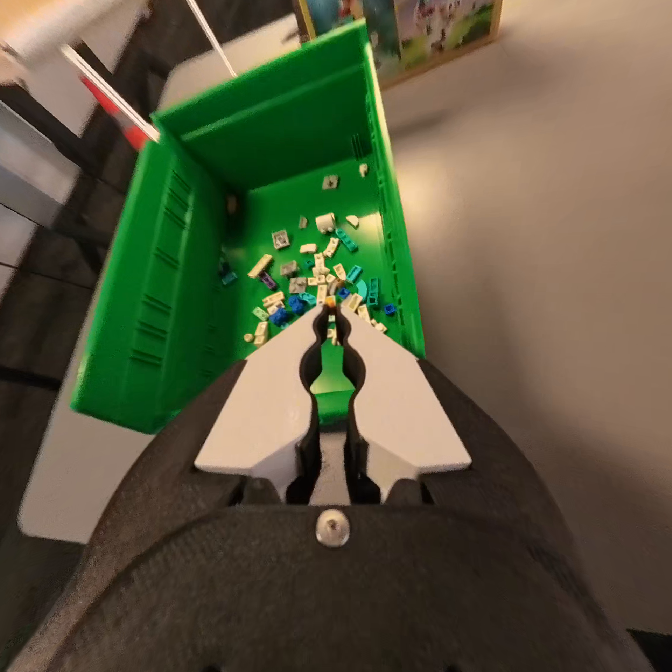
The depth gap between the point at <590, 216> and the farther point at <67, 133> is 88.3 centimeters.
Of the point at <454, 243> and the point at <8, 502>, the one sitting further away is the point at <8, 502>.
From the camera's viewpoint, the closer of the point at <191, 638> and the point at <614, 589> is the point at <191, 638>.
The estimated distance from the point at <454, 243> to the point at <67, 133> is 160.3 centimeters.
The range from the camera to the point at <323, 411> is 17.6 centimeters.
